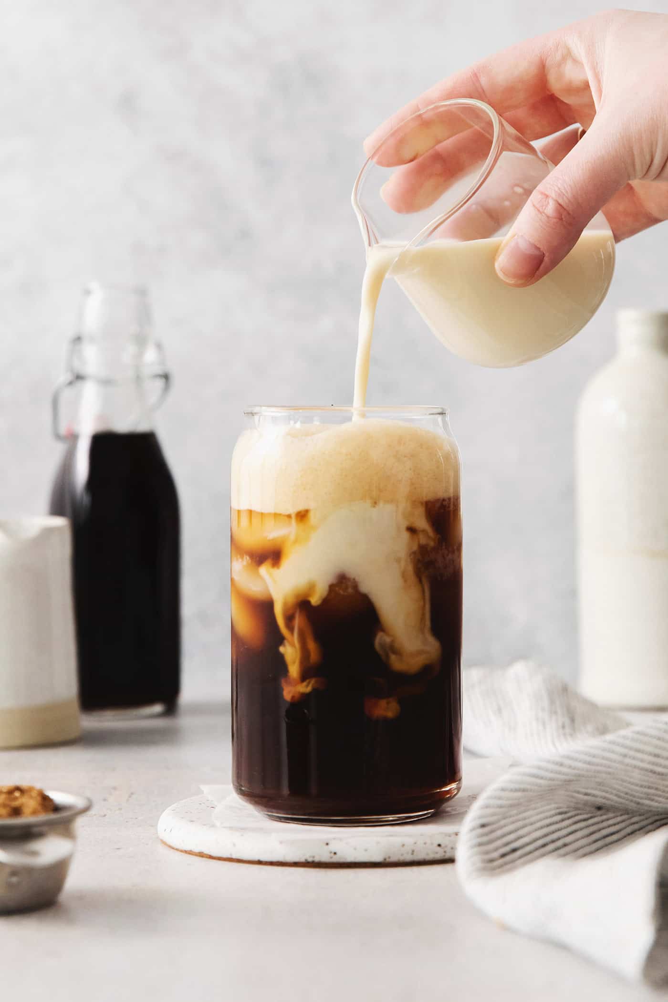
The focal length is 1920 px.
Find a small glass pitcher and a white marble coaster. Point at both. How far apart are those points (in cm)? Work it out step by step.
Small glass pitcher: at (464, 229), depth ≈ 62.1 cm
White marble coaster: at (317, 840), depth ≈ 59.4 cm
Gap in the image plane ≈ 19.9 cm
Depth gap = 62.1 - 59.4 = 2.7 cm
Total distance = √(gap in the image plane² + depth gap²) = √(19.9² + 2.7²) = 20.1 cm
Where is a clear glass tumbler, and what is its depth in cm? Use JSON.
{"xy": [346, 614], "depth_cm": 59.7}
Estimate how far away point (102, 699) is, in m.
0.87
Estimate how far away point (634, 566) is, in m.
0.88
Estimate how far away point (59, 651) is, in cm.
79.7
